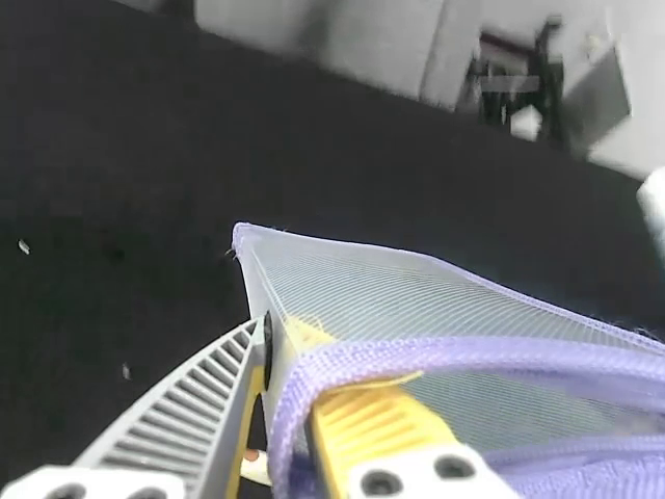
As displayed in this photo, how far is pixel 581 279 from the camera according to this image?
416mm

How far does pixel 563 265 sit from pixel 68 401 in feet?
1.304

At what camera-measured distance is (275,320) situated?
134 mm

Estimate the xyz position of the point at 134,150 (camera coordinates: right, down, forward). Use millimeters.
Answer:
(-150, -76, 383)

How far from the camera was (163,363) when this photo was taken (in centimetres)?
31.0

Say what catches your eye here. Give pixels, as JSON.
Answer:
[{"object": "pouch", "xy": [416, 301]}]

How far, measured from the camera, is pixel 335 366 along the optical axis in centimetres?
9.7

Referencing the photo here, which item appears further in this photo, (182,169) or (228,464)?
(182,169)

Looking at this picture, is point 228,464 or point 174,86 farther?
point 174,86

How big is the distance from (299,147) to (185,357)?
0.678ft

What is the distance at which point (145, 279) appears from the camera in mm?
334

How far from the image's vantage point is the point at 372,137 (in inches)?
17.52

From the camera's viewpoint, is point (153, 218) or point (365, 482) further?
point (153, 218)

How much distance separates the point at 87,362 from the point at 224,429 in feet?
0.822

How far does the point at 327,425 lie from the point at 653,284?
1.491ft

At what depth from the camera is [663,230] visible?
464 millimetres

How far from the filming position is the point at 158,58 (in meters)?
0.434

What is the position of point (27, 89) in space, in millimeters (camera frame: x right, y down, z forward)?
(-239, -126, 387)
